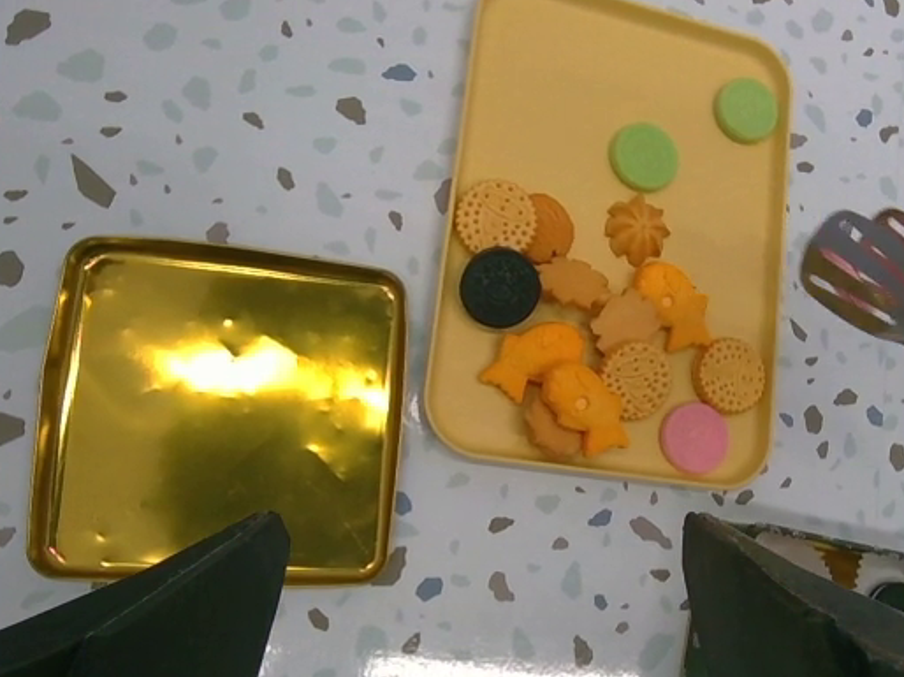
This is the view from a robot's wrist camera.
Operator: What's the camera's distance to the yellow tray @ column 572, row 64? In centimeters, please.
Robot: 43.9 centimeters, roughly.
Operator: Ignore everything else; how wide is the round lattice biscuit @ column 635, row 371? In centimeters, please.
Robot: Looks like 3.7 centimeters.
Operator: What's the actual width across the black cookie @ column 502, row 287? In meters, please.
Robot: 0.044 meters
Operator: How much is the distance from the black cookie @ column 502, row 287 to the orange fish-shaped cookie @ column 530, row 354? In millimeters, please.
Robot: 41 millimeters
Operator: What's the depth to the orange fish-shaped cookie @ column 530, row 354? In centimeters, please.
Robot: Somewhere near 39.4 centimeters.
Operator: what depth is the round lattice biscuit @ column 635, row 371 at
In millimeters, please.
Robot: The round lattice biscuit @ column 635, row 371 sits about 407 millimeters away.
